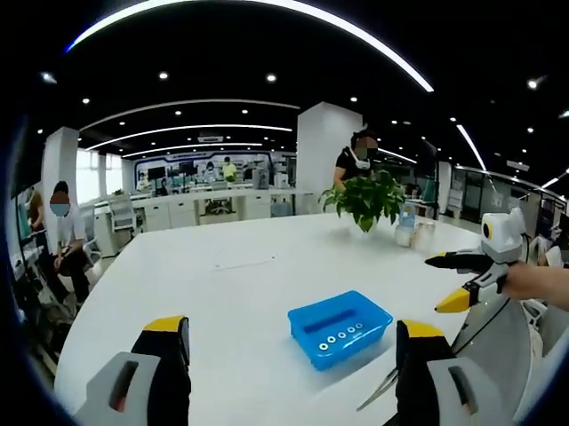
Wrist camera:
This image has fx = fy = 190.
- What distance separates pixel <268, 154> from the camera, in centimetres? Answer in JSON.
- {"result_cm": 543.4}
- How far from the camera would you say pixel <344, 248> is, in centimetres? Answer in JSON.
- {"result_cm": 76.4}
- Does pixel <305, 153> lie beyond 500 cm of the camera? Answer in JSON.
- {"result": false}
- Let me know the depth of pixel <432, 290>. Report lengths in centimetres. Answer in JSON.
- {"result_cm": 43.4}
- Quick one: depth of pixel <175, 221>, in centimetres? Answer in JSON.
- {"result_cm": 221.3}
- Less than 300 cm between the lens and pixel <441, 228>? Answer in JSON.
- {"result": true}
